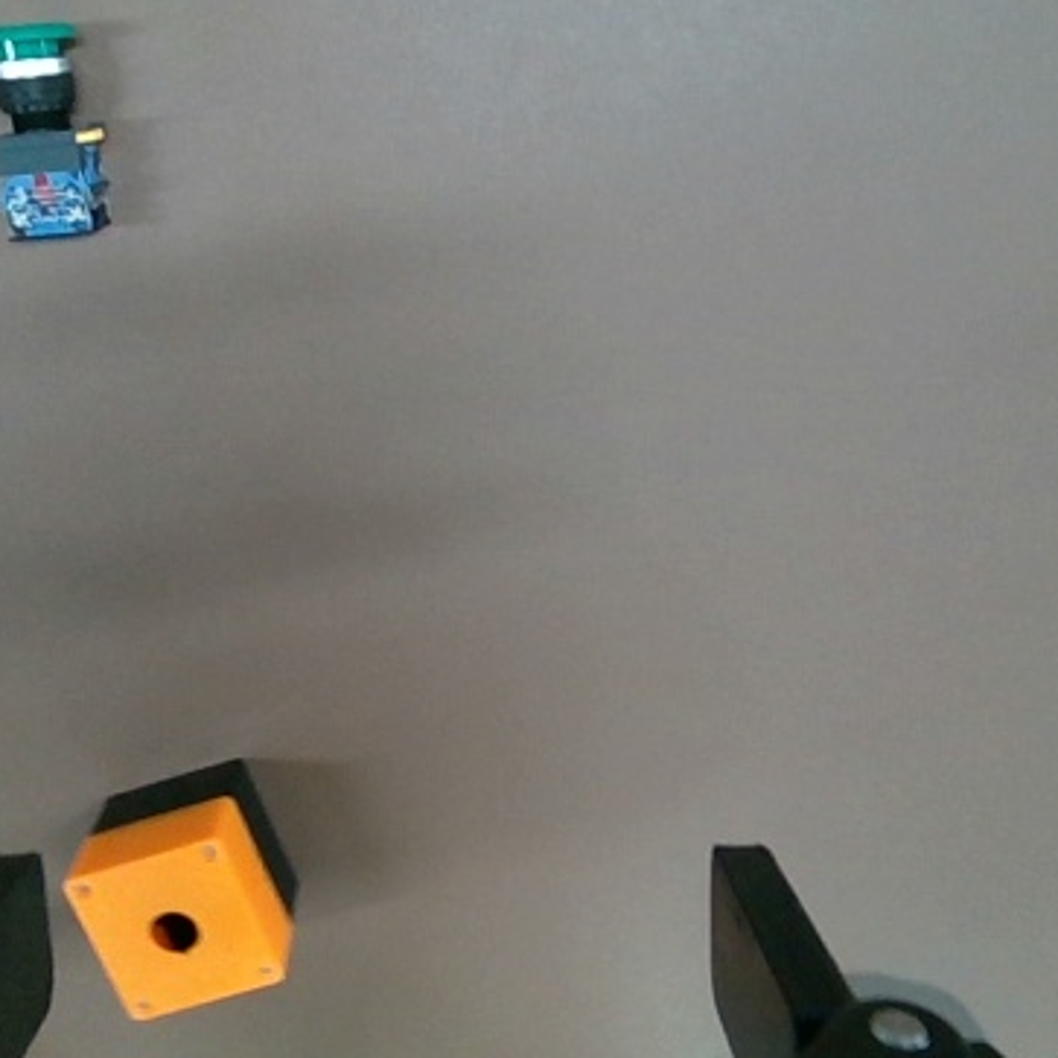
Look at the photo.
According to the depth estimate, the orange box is 18.7 inches from the camera.
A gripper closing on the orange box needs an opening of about 3.7 inches.
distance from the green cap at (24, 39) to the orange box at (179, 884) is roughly 13.5 inches
